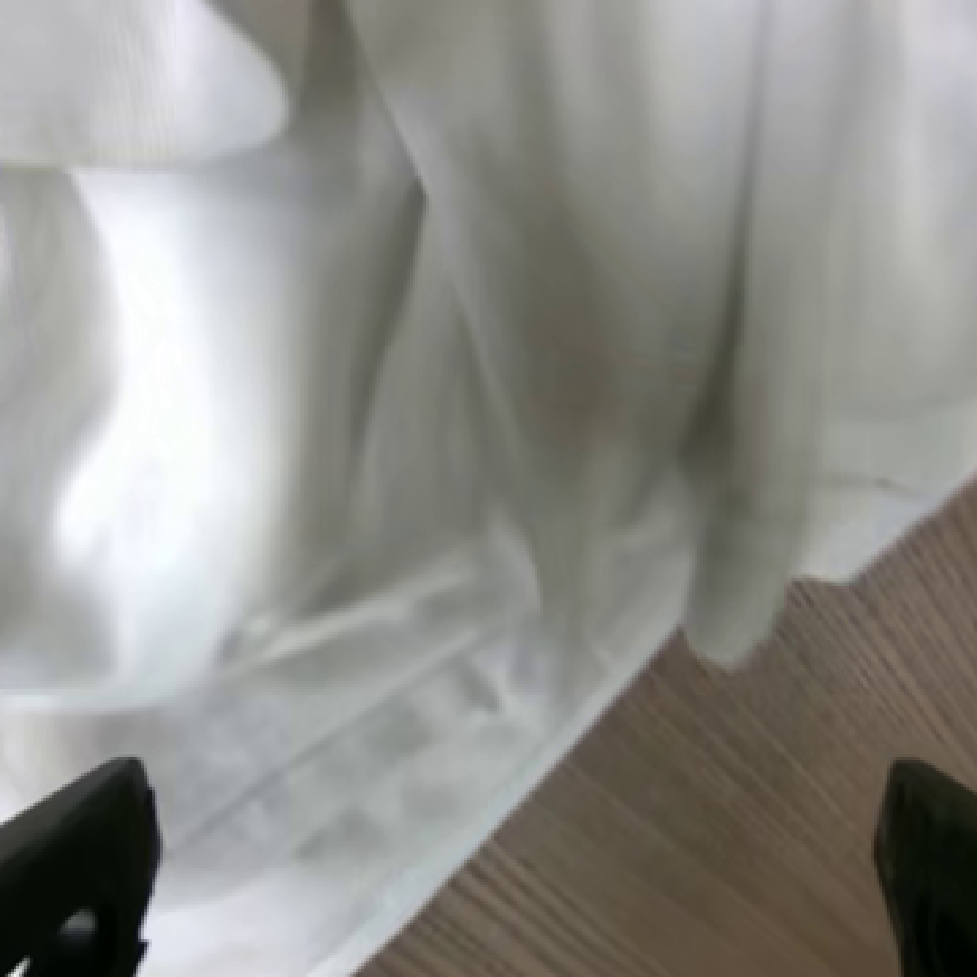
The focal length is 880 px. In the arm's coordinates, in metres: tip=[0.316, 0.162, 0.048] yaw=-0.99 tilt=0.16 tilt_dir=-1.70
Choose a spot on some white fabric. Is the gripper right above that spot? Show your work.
White fabric: at (598, 335)
Spot straight below the gripper: (476, 495)
Gap right in the picture: about 0.019 m
Gap up in the picture: about 0.027 m
Picture right, in the arm's axes = (cos(yaw), sin(yaw)) = (cos(-0.99), sin(-0.99)) = (0.549, -0.836)
Picture up, in the arm's axes = (-sin(yaw), cos(yaw)) = (0.836, 0.549)
Move = gap right * picture right + gap up * picture up = 0.019 * (0.549, -0.836) + 0.027 * (0.836, 0.549) = (0.033, -0.001) m
Goal = tip + move = (0.316, 0.162) + (0.033, -0.001) = (0.349, 0.161) m
Length of the move = sqrt(0.033^2 + (-0.001)^2) = 0.033 m
Lined up (within 0.02 m)? 0.033 >= 0.02, so no
